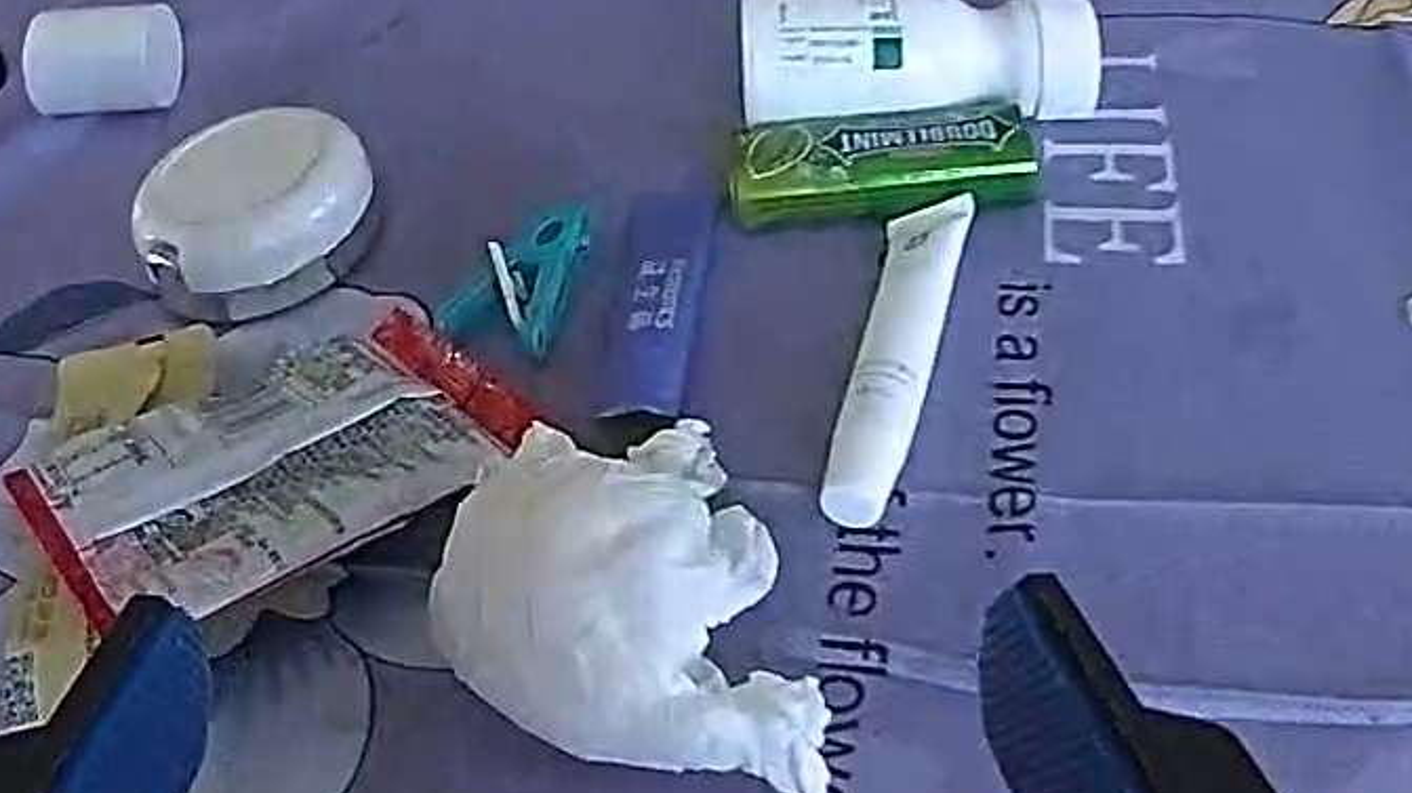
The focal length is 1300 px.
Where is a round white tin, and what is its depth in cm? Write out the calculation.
Pixel: (257, 184)
Endpoints: (137, 254), (372, 175)
Span in the image = √((372 - 137)² + (254 - 175)²) = 248 px
True span ≈ 6.9 cm
Distance from the camera = focal length · true span / span in the image = 1300 · 6.9 / 248 = 36.2 cm
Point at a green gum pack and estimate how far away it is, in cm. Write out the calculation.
Pixel: (878, 169)
Endpoints: (725, 180), (1039, 150)
Span in the image = √((1039 - 725)² + (180 - 150)²) = 315 px
True span ≈ 8.1 cm
Distance from the camera = focal length · true span / span in the image = 1300 · 8.1 / 315 = 33.4 cm
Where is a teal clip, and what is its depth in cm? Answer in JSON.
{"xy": [533, 278], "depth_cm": 33.2}
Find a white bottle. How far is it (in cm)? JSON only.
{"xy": [910, 49], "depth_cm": 33.0}
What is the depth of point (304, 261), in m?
0.342
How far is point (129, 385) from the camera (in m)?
0.325
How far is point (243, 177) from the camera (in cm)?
35.3
